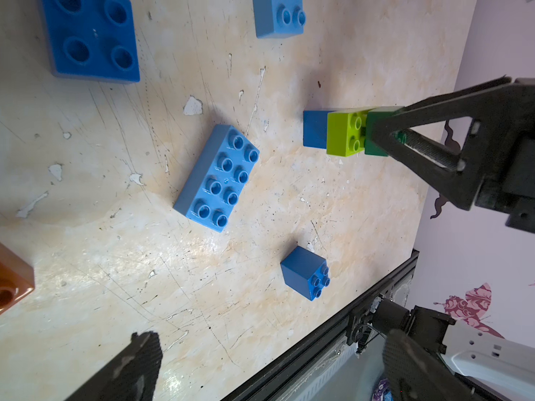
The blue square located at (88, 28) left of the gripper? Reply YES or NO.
YES

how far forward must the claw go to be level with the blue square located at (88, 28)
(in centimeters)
About 5.7 cm, forward only.

